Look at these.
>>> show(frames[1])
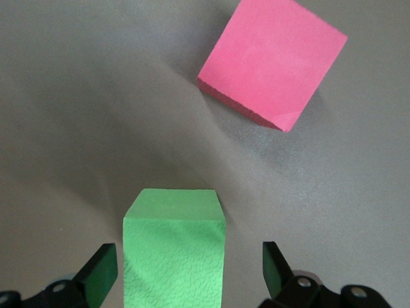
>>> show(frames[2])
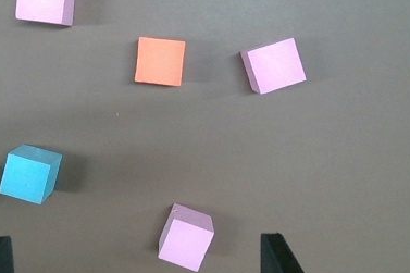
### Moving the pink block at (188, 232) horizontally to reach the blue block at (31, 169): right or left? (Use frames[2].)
Left

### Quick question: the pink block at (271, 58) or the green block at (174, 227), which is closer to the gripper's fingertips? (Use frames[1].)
The green block

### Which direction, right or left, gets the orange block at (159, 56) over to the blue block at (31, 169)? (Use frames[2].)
Left

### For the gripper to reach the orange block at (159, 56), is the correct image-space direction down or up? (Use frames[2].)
Up

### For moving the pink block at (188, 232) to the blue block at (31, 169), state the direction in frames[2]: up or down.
Up

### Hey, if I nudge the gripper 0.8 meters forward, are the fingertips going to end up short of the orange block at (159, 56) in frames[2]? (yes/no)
No

